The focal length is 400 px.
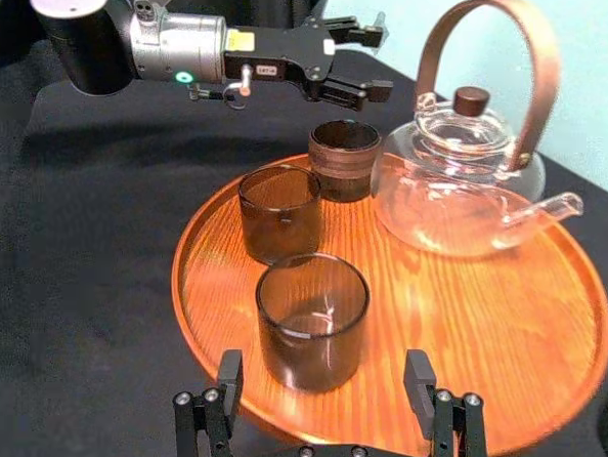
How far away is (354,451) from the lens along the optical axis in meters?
0.124

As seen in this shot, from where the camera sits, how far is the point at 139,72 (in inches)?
14.01

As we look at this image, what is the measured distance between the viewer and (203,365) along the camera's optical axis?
0.242m

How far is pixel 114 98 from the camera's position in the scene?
634 millimetres

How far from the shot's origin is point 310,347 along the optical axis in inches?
8.15

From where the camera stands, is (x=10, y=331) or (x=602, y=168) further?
(x=602, y=168)

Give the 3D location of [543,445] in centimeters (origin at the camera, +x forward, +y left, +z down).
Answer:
(21.9, -13.5, 12.2)

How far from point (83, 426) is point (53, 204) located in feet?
0.849

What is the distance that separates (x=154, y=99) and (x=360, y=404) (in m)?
0.567

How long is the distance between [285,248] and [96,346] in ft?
0.492

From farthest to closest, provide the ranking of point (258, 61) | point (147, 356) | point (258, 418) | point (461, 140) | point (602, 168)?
1. point (602, 168)
2. point (258, 61)
3. point (461, 140)
4. point (147, 356)
5. point (258, 418)

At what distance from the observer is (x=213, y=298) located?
0.993 ft

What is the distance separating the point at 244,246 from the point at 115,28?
0.206m

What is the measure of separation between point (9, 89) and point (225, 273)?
2.218ft

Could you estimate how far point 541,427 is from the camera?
0.682ft

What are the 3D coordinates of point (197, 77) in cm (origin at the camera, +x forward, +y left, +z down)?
(36.2, 9.5, -13.4)

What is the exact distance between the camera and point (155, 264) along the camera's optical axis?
339 millimetres

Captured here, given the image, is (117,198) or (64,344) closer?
(64,344)

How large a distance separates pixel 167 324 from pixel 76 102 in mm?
488

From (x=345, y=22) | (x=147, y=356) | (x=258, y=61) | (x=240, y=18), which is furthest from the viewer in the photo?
(x=240, y=18)

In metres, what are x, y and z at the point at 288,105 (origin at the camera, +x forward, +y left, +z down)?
(0.620, 0.024, -0.188)

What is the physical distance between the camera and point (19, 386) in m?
0.253
